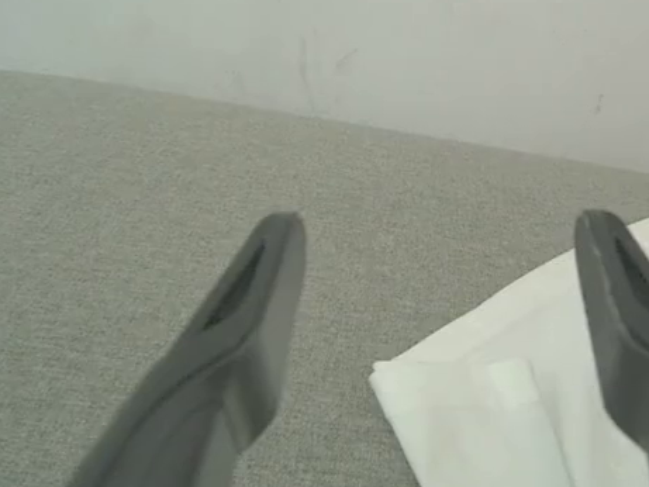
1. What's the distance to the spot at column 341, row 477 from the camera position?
245 mm
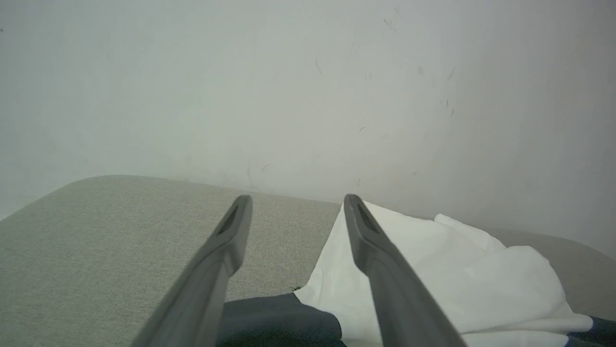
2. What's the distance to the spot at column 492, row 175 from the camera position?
557 mm
